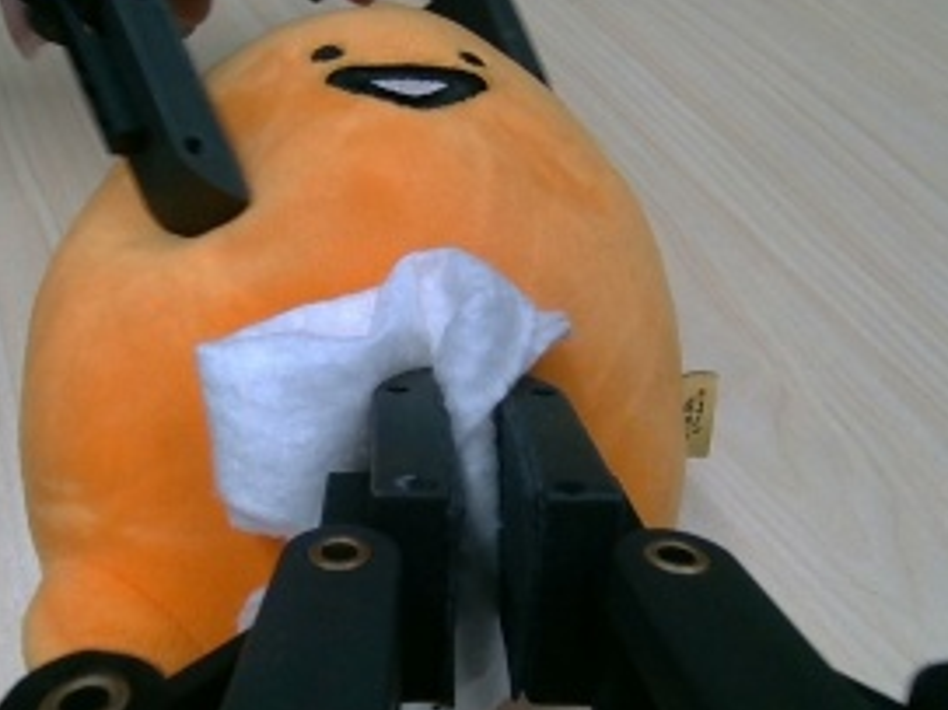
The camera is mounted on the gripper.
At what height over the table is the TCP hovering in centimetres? 8.2 centimeters.
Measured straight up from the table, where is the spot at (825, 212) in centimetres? 0.0 centimeters.
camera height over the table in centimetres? 17.8 centimeters.
